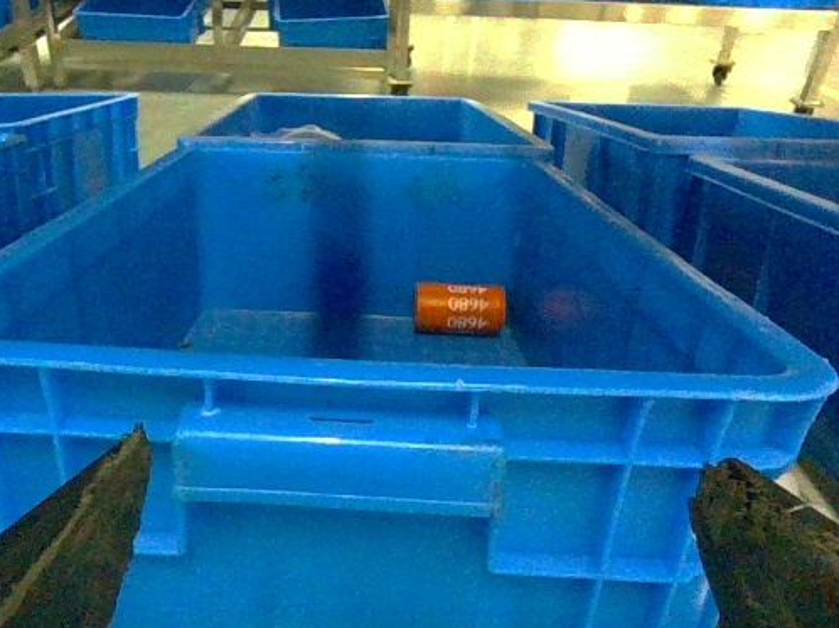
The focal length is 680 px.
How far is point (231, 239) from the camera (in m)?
0.615
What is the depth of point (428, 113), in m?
1.024
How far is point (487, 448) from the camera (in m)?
0.204
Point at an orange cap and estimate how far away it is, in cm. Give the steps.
Pixel: (447, 308)
Endpoints: (415, 308), (506, 308)
Apparent span = 506 - 415 = 91 px
Real span ≈ 7.9 cm
Depth = focal length · real span / apparent span = 680 · 7.9 / 91 = 59.0 cm
